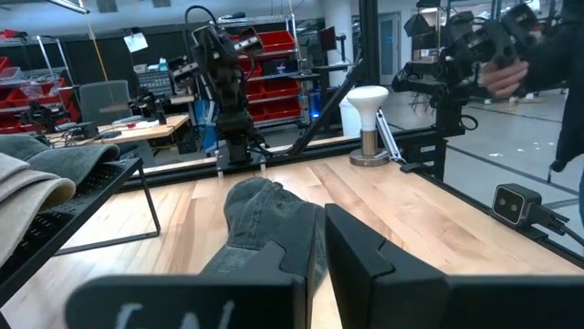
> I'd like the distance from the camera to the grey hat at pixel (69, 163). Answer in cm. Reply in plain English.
Measured from the camera, the grey hat at pixel (69, 163) is 34.4 centimetres away.
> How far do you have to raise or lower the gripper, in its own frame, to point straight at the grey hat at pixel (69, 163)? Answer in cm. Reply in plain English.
The up/down offset of the grey hat at pixel (69, 163) from the tool axis, in the gripper's own frame, is 5.7 centimetres down.
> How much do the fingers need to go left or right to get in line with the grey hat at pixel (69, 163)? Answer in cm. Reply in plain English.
Laterally, the grey hat at pixel (69, 163) lies away from the gripper tips by 27.6 centimetres left.
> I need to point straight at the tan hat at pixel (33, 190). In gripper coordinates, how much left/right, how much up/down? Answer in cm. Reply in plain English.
The alignment correction needed for the tan hat at pixel (33, 190) in the end effector's frame is 19.9 centimetres left and 3.2 centimetres down.
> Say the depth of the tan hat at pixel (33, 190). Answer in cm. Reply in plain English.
The tan hat at pixel (33, 190) appears at a camera distance of 21.1 centimetres.
